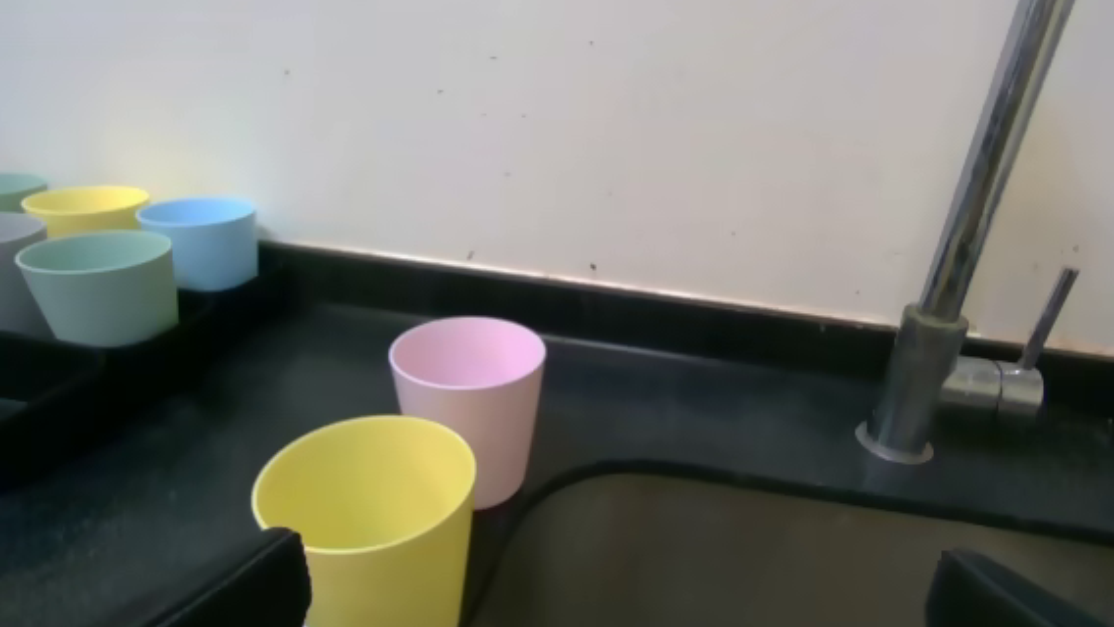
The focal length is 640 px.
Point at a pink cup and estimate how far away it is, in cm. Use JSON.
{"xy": [467, 359], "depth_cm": 35.3}
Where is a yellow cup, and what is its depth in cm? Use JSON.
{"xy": [367, 484], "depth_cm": 26.6}
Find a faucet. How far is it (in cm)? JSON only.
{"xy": [934, 377], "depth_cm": 37.7}
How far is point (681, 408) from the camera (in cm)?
43.2
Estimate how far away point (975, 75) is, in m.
0.398
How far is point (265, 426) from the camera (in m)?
0.384
